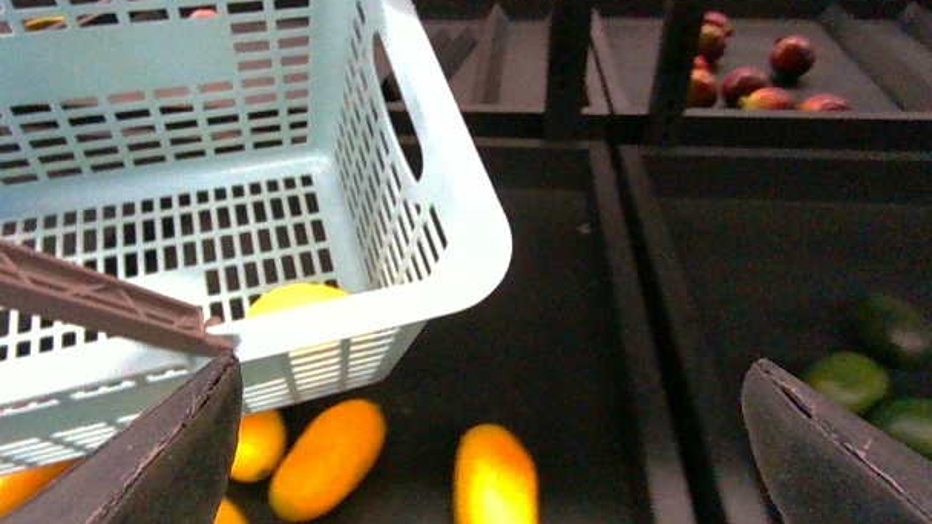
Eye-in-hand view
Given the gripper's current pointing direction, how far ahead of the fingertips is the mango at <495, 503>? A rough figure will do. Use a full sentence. Along where the gripper points, the separation between its tips and the mango at <495, 503> is 201mm.
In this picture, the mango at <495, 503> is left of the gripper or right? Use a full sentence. Aligning the TCP with the mango at <495, 503> requires a shift to the right.
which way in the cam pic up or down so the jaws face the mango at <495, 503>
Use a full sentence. To face the mango at <495, 503> head-on, the arm should shift in its camera frame down.
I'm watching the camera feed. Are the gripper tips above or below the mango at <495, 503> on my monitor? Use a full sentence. In the picture, the gripper tips are above the mango at <495, 503>.
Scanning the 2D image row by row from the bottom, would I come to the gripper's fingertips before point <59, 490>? No.
